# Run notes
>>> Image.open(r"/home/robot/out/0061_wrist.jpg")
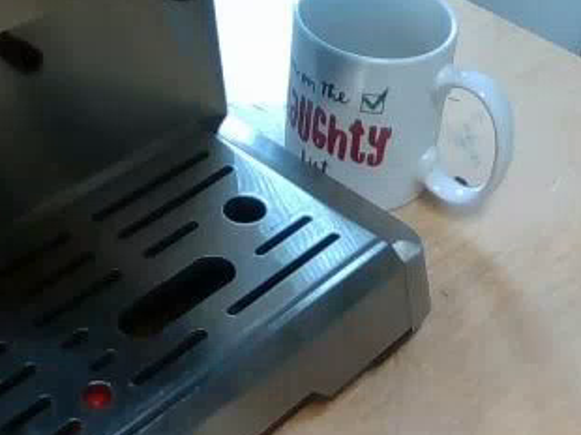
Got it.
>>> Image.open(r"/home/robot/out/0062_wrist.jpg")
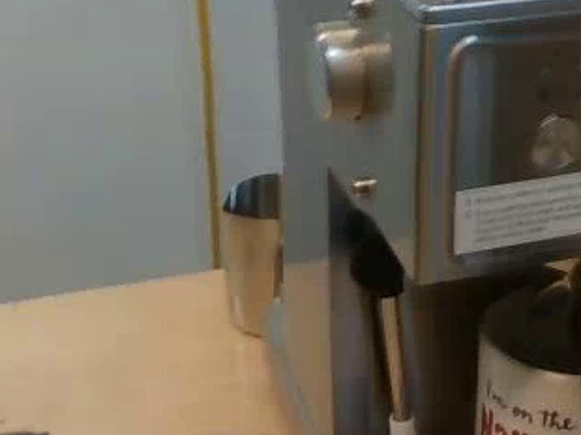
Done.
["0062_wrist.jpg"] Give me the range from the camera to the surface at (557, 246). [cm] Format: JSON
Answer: {"estimate_cm": 40.0}
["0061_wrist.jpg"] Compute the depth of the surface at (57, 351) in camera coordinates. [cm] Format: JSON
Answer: {"estimate_cm": 42.7}
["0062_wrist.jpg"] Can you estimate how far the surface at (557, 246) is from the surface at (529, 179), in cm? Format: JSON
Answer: {"estimate_cm": 3.2}
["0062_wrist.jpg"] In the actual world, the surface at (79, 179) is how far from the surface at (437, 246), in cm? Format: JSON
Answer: {"estimate_cm": 91.5}
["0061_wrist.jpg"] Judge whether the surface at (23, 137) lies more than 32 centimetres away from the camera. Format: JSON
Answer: {"estimate": true}
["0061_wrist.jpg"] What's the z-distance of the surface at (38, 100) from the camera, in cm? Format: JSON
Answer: {"estimate_cm": 45.1}
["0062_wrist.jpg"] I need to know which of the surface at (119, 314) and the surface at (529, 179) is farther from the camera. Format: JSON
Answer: {"estimate": "surface at (119, 314)"}
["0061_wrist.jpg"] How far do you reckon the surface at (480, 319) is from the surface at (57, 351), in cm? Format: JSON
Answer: {"estimate_cm": 20.3}
